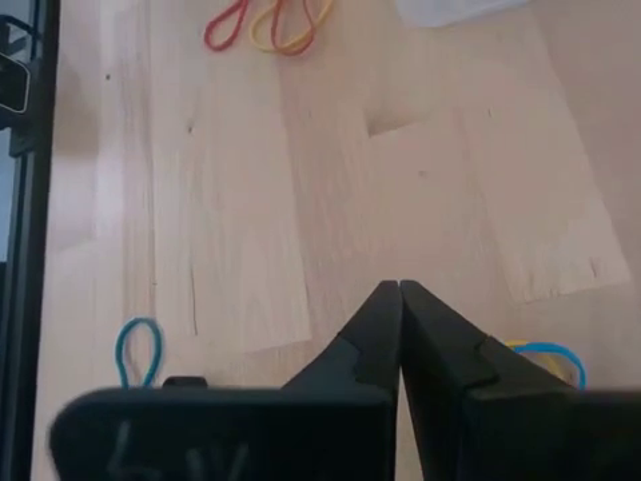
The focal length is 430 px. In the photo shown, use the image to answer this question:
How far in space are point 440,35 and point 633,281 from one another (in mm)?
152

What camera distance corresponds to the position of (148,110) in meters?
0.295

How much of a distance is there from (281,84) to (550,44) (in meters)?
0.146

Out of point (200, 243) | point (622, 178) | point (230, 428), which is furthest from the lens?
point (200, 243)

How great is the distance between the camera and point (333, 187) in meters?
0.226

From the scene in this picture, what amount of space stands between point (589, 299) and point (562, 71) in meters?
0.107

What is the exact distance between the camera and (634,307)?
160mm

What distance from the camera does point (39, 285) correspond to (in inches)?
11.56

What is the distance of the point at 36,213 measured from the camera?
1.011 ft

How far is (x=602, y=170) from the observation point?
0.581ft

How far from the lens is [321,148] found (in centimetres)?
23.5

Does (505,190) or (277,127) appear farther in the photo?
(277,127)

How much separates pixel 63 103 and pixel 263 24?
0.548 feet

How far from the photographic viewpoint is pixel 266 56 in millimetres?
267

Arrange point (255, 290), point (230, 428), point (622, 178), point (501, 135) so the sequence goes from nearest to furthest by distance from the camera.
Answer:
point (230, 428) → point (622, 178) → point (501, 135) → point (255, 290)

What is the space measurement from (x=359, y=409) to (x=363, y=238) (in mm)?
179

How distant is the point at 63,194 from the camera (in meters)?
0.304

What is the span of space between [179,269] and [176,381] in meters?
0.062

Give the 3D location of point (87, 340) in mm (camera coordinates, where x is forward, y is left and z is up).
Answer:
(262, 135, -58)

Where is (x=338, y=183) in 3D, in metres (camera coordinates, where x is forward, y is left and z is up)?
(0.226, -0.010, 0.029)

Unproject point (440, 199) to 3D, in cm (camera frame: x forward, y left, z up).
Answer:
(20.2, -5.7, 1.9)
